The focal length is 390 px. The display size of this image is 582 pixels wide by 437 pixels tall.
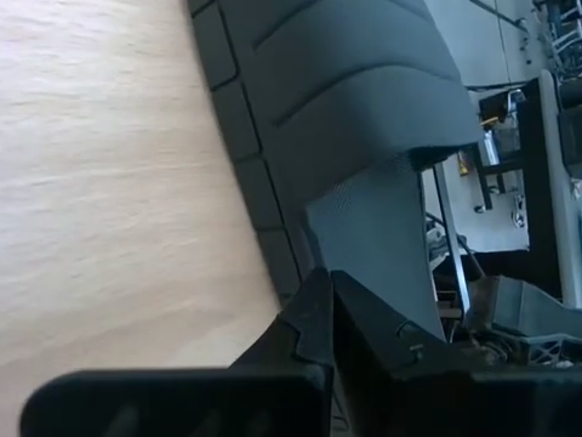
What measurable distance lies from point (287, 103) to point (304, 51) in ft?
0.049

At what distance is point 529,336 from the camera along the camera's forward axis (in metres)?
0.356

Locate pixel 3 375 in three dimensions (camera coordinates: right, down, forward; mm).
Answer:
(-59, 32, 80)

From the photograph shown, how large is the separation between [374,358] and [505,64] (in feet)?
15.433

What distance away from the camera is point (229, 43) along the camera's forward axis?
0.394ft

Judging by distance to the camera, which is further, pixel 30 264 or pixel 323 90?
pixel 323 90

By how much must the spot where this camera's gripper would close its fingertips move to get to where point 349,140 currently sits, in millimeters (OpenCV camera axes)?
(4, -42, 0)

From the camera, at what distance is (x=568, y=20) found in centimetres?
366.6

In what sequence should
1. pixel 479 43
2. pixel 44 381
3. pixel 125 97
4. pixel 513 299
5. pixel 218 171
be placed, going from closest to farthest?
pixel 44 381, pixel 125 97, pixel 218 171, pixel 513 299, pixel 479 43

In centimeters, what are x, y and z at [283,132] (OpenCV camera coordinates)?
(-0.2, -2.6, 11.9)

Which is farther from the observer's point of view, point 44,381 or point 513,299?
point 513,299

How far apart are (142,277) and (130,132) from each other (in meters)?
0.039

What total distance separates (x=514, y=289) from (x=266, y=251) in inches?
13.85

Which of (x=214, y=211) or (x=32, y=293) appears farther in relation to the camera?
(x=214, y=211)

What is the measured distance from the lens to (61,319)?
8.9 centimetres

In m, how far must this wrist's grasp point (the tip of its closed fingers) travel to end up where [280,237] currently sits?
0.030

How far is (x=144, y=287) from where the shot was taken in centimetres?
10.4

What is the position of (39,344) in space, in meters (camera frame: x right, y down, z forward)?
(-0.055, 0.027, 0.085)

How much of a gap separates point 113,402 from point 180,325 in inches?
3.08

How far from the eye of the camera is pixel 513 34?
12.831ft

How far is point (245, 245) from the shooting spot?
13.2 cm

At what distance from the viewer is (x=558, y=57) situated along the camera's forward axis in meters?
3.724

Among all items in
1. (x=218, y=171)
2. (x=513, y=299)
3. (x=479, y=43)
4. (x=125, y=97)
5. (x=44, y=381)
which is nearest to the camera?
(x=44, y=381)

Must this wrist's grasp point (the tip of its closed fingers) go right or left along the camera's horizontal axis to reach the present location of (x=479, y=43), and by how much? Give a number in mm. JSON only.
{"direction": "right", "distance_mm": 1744}

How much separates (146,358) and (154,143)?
0.058 metres

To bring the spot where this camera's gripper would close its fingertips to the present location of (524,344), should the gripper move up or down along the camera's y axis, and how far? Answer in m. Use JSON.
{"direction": "down", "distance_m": 0.096}

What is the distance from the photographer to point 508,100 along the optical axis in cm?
83.4
